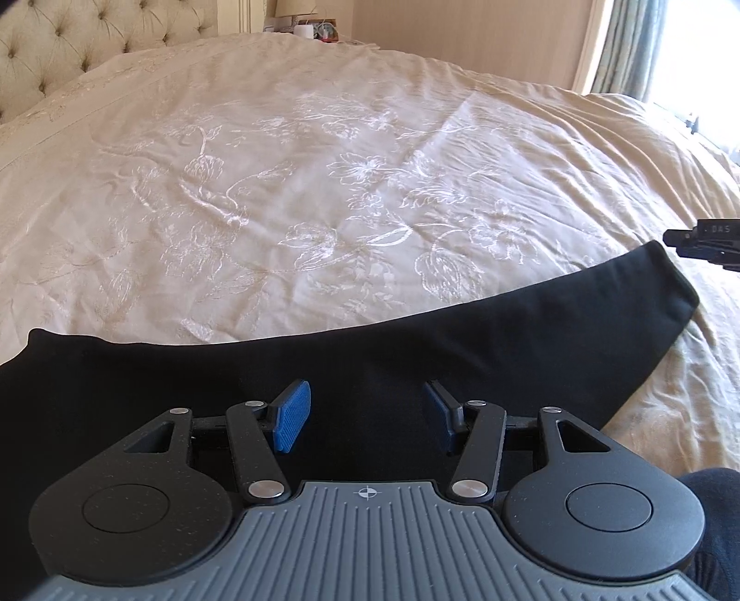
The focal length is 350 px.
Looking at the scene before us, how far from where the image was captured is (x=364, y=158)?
14.05 inches

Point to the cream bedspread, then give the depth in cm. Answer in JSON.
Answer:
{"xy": [323, 184], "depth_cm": 31.4}

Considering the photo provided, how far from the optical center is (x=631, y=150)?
0.477 meters

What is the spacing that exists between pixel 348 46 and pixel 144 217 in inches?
39.76

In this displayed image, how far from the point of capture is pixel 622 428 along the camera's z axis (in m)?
0.167

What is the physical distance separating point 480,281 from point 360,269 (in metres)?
0.089

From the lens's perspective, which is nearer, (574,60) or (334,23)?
(574,60)

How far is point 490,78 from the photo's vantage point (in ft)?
2.468

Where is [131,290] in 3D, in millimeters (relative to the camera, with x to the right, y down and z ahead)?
(-177, -15, 217)

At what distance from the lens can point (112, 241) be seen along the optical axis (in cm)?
24.5

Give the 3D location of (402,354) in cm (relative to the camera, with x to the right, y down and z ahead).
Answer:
(2.0, 2.6, 19.4)

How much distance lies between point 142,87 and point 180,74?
0.319 ft

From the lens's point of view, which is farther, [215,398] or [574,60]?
[574,60]

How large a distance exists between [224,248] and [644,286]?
0.372 metres

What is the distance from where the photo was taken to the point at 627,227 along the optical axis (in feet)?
1.069

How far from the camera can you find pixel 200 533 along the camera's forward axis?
4.5 centimetres

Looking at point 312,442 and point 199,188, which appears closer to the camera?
point 312,442

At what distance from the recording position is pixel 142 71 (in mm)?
524
